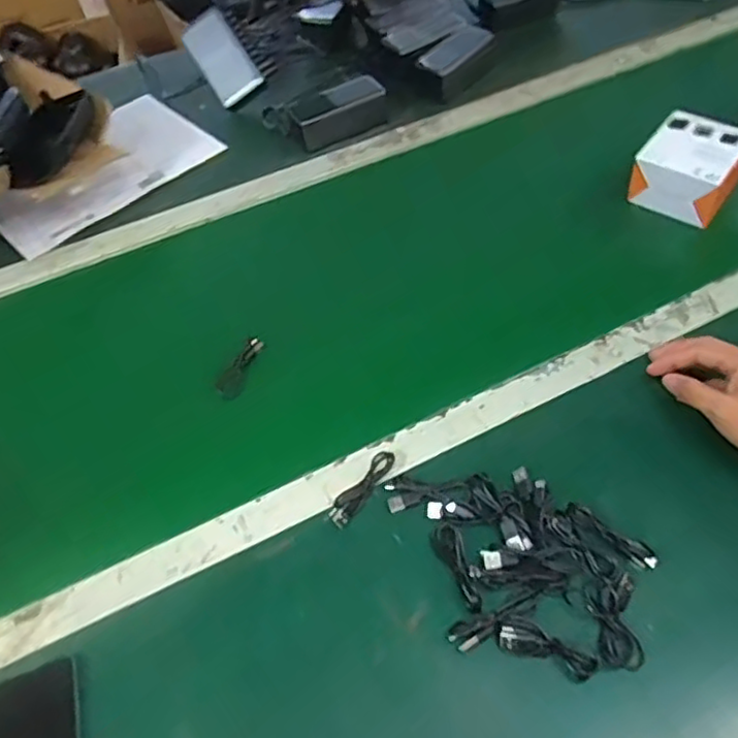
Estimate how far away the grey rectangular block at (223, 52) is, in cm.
98.7
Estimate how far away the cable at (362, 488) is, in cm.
59.1
